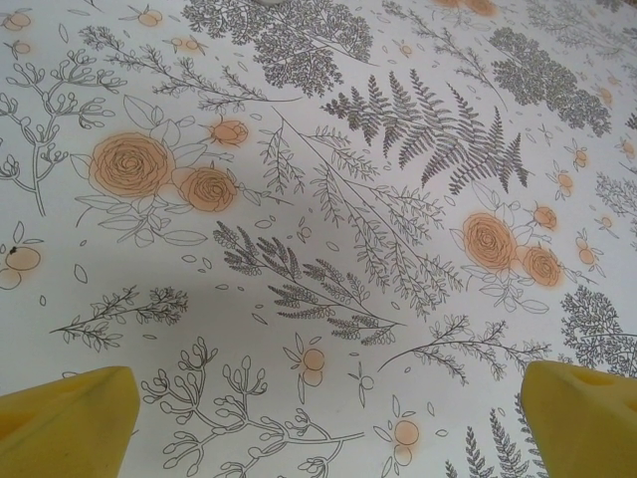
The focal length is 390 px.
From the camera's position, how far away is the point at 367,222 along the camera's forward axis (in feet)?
0.75

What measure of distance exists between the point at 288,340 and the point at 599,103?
0.35 m

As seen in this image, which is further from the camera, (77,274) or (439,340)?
(439,340)

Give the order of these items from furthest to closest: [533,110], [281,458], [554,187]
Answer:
1. [533,110]
2. [554,187]
3. [281,458]

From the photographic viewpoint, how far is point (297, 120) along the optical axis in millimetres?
241

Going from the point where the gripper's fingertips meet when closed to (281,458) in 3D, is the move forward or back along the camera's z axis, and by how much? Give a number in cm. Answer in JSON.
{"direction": "forward", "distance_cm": 7.6}

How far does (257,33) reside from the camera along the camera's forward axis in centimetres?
25.9

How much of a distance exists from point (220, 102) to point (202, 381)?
15.7 cm

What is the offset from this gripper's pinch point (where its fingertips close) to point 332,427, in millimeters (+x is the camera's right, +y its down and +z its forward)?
(3, 53, 86)

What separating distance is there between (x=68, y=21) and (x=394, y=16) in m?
0.23

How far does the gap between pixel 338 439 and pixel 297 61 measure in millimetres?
229

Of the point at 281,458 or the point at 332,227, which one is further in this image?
the point at 332,227

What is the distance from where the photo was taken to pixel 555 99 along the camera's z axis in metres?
0.33

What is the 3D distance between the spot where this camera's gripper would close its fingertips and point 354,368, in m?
0.10

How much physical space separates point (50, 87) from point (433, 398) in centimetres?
25.9

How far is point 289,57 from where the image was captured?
0.26 m

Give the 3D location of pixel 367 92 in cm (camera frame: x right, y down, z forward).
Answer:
(3.2, -10.2, 26.8)

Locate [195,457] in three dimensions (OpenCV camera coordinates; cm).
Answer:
(-5.3, 9.1, 16.1)

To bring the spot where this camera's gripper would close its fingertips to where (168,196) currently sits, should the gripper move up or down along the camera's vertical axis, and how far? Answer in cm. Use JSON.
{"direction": "up", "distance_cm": 5.7}

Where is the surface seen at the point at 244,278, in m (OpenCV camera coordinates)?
(-0.039, 0.019, 0.195)

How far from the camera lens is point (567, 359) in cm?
23.1

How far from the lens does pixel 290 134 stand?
0.24 m

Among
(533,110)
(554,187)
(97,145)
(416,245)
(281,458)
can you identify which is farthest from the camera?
(533,110)

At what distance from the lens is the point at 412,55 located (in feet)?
0.97

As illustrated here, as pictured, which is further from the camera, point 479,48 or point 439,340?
point 479,48

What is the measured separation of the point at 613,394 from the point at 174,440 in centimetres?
15.6

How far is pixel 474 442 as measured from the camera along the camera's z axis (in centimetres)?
19.6
